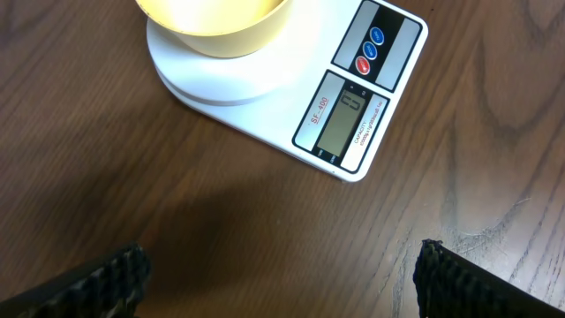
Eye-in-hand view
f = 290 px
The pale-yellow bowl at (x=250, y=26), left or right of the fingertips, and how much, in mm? 20 to the left
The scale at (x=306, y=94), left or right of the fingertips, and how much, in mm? 18 to the right
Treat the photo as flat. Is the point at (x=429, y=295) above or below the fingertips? below
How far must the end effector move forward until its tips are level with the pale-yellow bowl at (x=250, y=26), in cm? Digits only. 11.9
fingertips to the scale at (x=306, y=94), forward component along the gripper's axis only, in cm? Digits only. 15.4
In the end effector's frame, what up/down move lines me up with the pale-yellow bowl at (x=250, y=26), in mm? 69 up
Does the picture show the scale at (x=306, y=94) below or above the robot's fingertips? above
